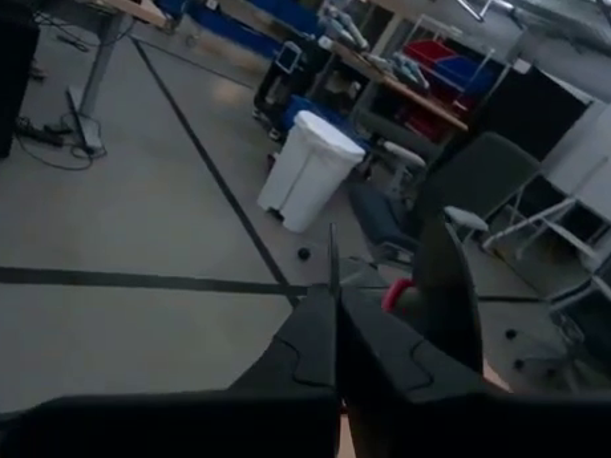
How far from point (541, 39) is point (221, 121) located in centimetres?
395.0

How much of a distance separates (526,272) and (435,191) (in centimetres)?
284.2

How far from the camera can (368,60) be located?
10.839 ft

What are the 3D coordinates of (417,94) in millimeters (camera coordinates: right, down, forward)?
(939, -1123, 3617)

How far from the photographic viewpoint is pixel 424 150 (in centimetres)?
335.3

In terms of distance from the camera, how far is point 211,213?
7.437 feet

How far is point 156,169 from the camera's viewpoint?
2.334m

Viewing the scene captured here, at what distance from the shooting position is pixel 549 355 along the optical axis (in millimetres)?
2952

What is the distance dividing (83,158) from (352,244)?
64.30 inches

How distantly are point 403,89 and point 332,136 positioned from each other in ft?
3.608

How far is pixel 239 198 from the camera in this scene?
2566mm

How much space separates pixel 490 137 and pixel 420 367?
2.301 meters

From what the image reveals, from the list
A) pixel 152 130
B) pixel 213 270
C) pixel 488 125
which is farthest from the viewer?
pixel 488 125

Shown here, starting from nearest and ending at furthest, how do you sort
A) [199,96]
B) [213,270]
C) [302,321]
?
[302,321] → [213,270] → [199,96]

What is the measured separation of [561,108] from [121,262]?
155.67 inches

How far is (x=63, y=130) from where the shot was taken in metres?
2.125

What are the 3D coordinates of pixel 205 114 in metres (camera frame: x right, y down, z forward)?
(-0.813, -0.924, 3.472)

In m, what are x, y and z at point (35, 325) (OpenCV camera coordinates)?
(-0.787, 0.283, 1.227)

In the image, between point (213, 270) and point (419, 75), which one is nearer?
point (213, 270)

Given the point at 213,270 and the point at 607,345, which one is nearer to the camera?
the point at 213,270

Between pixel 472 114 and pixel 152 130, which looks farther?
pixel 472 114

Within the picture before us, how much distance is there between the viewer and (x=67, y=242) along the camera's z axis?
155.7 centimetres

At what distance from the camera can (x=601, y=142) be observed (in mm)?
3979
